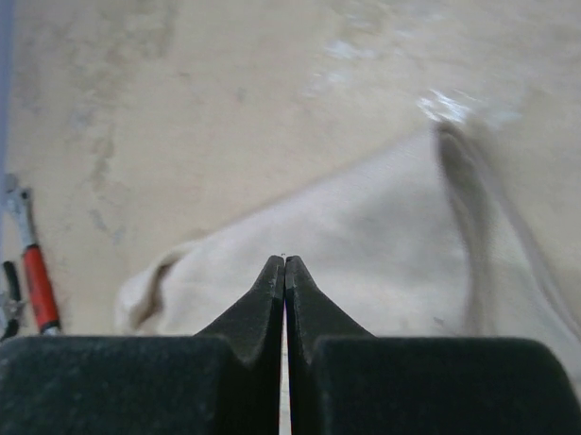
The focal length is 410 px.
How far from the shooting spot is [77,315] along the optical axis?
16.83 inches

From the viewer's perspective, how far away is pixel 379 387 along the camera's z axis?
0.031m

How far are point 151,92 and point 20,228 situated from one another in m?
0.297

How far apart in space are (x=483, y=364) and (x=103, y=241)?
0.411 m

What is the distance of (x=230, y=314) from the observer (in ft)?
0.301

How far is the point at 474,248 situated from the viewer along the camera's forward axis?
179 millimetres

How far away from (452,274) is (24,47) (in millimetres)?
604

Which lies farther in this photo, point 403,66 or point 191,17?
point 191,17

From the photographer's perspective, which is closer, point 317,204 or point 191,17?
point 317,204

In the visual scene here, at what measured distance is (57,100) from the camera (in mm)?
465

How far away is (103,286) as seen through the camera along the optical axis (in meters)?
0.393

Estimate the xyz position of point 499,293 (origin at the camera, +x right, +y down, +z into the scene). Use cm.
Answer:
(9.0, 3.3, 17.5)

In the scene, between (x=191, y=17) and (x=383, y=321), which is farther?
(x=191, y=17)

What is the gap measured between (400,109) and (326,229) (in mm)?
70

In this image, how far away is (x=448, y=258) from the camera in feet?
0.599

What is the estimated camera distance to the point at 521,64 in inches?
6.76

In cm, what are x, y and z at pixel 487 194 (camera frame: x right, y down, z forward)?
(8.6, -1.0, 17.9)

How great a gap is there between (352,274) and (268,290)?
112 millimetres

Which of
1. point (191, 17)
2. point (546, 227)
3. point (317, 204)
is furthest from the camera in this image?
point (191, 17)

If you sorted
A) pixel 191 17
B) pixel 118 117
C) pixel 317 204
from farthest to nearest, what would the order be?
pixel 118 117 → pixel 191 17 → pixel 317 204

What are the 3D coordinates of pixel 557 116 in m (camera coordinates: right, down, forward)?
(0.107, -0.040, 0.163)

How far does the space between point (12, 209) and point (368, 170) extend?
505 mm

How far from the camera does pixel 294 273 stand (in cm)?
12.4
